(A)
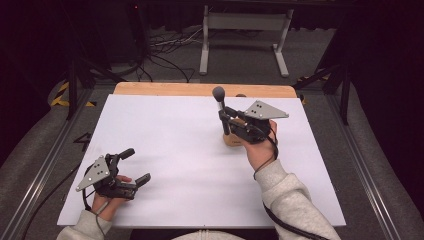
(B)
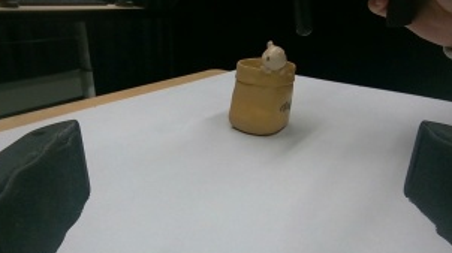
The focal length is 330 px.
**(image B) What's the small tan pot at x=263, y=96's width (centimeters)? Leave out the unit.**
7.0

